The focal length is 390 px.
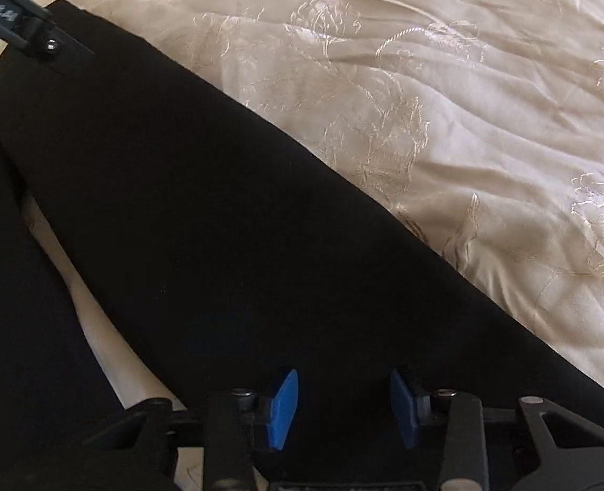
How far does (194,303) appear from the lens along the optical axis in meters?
0.143

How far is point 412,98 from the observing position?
16.8 cm

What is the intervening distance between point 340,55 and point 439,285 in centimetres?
13.0

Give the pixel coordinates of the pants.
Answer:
(189,208)

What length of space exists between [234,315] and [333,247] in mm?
43

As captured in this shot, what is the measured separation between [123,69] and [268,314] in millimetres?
198

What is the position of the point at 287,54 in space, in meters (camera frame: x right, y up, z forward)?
(-0.010, 0.103, 0.194)

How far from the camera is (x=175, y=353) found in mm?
139

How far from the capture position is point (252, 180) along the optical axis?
0.154 m

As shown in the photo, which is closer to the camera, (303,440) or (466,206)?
(303,440)

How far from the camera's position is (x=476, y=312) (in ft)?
0.394

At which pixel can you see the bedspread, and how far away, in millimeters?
(548, 117), 152 millimeters

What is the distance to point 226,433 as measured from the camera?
0.071m

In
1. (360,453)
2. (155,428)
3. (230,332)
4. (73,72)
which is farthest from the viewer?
(73,72)

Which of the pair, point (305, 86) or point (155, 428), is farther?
point (305, 86)

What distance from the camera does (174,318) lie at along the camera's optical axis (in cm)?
14.4

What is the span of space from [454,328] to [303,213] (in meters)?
0.067

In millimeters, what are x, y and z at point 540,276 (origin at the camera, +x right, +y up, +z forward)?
(88, -10, 125)

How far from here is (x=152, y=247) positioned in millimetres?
155
